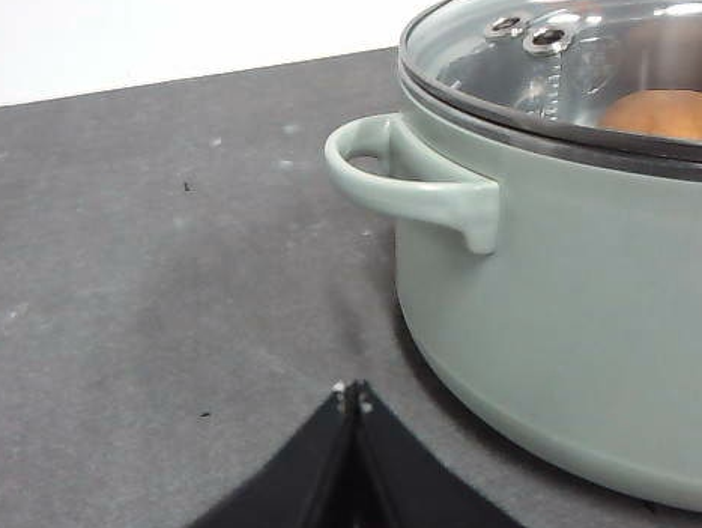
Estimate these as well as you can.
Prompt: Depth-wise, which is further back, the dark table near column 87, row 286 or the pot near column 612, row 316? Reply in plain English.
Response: The dark table, I'd say.

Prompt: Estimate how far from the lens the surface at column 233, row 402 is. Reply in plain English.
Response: Estimated at 12.1 inches.

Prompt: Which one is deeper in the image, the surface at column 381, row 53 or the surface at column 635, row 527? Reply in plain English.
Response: The surface at column 381, row 53 is the more distant one.

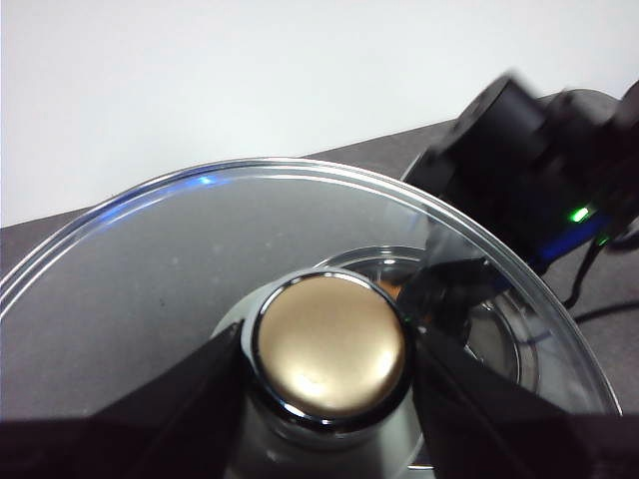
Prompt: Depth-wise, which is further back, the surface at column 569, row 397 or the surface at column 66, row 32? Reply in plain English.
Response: The surface at column 66, row 32, I'd say.

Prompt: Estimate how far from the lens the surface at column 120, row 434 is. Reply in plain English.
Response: Estimated at 2.5 inches.

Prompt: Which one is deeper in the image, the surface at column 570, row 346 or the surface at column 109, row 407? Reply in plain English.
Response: The surface at column 570, row 346 is the more distant one.

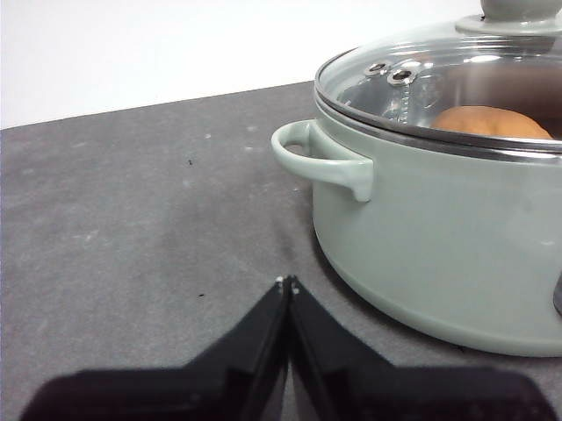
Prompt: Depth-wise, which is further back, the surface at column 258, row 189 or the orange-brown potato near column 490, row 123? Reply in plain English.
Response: The surface at column 258, row 189, I'd say.

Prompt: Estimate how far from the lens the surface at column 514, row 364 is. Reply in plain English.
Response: Estimated at 9.2 inches.

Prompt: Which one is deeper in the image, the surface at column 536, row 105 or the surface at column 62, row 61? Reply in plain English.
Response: The surface at column 62, row 61 is the more distant one.

